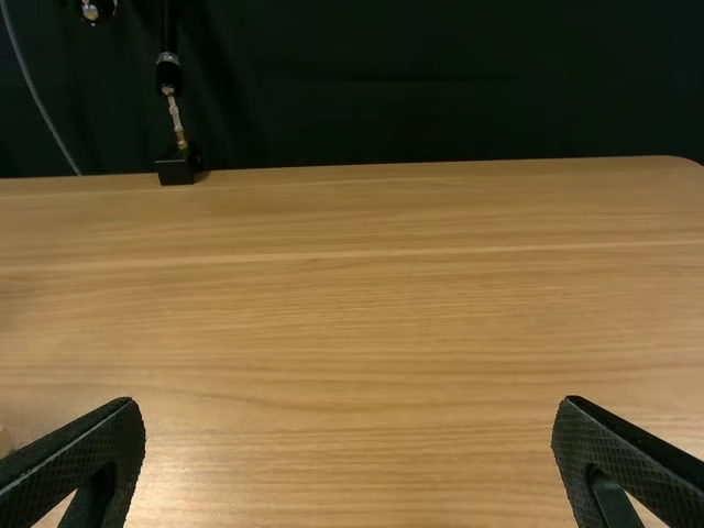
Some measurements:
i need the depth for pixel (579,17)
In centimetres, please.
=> 59.4
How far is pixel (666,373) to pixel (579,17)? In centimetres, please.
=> 53.6
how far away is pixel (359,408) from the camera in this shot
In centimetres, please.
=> 27.1
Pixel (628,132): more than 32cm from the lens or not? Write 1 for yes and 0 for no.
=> 1
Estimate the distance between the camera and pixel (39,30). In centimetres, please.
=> 60.7
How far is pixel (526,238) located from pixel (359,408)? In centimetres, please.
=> 26.9
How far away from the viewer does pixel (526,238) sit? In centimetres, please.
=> 43.5
